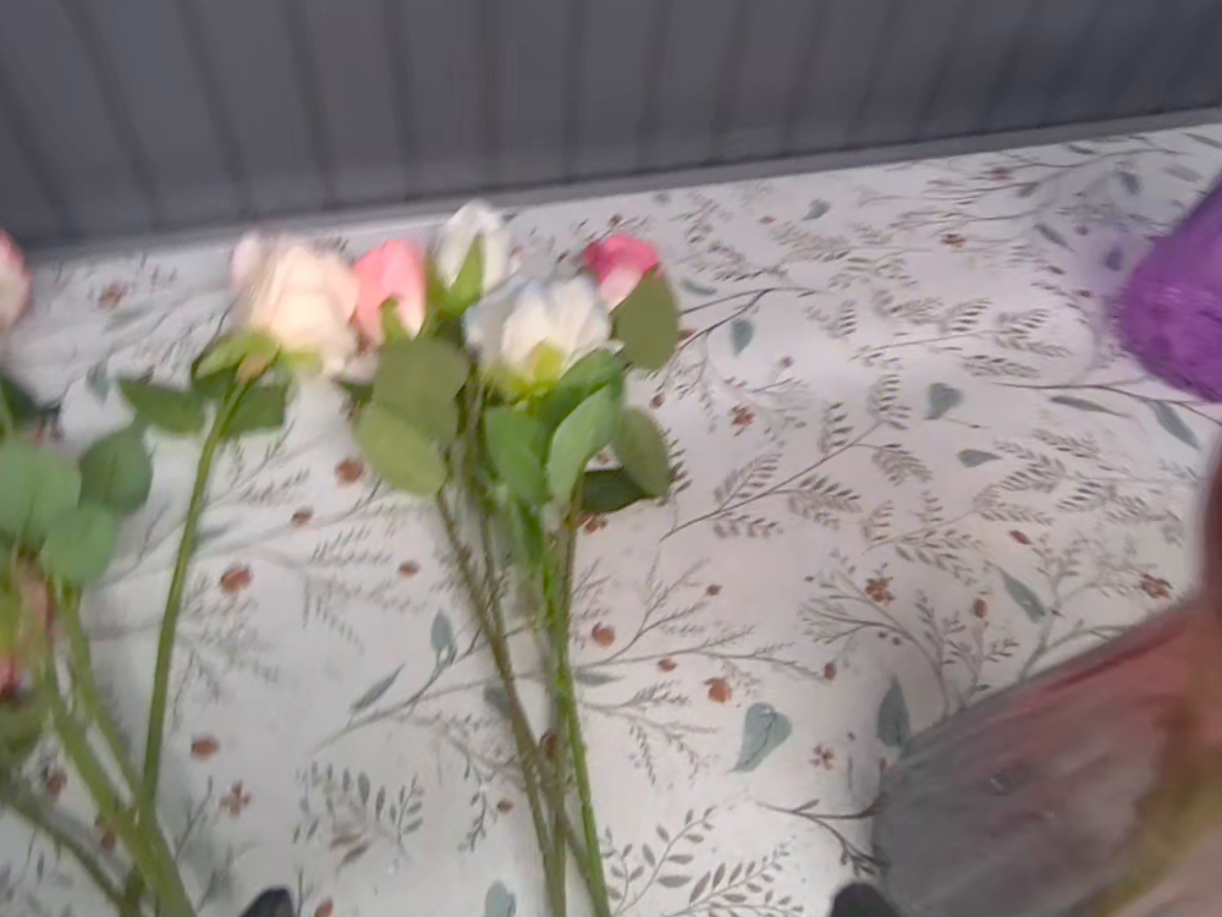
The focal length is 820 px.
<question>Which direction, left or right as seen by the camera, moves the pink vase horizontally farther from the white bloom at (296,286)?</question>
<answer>Right</answer>
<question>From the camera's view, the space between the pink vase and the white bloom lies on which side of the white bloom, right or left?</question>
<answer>Right</answer>
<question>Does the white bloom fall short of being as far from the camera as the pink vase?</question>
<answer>No</answer>
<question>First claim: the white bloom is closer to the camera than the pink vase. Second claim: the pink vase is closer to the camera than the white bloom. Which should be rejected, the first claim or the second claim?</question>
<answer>The first claim</answer>
